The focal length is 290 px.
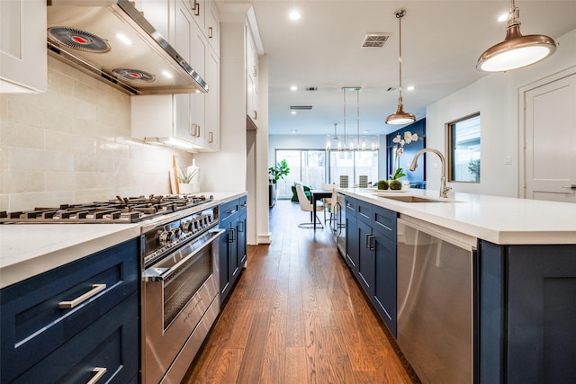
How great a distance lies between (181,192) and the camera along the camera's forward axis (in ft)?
8.43

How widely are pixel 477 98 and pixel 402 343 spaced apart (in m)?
5.51

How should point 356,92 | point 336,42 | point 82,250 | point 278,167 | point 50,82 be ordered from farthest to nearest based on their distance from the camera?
point 278,167 > point 356,92 > point 336,42 > point 50,82 > point 82,250

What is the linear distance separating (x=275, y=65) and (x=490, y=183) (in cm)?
430

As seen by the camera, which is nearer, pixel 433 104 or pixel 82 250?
pixel 82 250

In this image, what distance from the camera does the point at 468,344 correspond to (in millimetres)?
918

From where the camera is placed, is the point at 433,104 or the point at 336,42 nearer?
the point at 336,42

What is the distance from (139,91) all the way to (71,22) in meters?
0.87

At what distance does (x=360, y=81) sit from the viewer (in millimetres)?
5387

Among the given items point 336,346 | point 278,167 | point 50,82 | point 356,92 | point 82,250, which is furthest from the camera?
point 278,167

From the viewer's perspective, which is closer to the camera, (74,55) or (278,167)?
(74,55)

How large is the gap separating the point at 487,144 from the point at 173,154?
5313 mm

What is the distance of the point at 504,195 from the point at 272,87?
4504 mm

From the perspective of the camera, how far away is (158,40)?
1317 millimetres

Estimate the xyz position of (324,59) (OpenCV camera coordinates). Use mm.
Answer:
(556, -2019, 4414)

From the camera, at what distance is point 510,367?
31.4 inches

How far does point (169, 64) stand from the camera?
1.55 metres

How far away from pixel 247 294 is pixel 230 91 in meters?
2.15

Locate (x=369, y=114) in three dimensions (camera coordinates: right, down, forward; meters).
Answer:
(2.29, -2.17, 8.12)

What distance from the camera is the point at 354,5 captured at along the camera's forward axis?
3031mm

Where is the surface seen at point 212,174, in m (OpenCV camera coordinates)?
(-0.82, -0.19, 3.17)

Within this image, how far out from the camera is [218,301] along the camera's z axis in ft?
6.32

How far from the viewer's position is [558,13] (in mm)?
3205
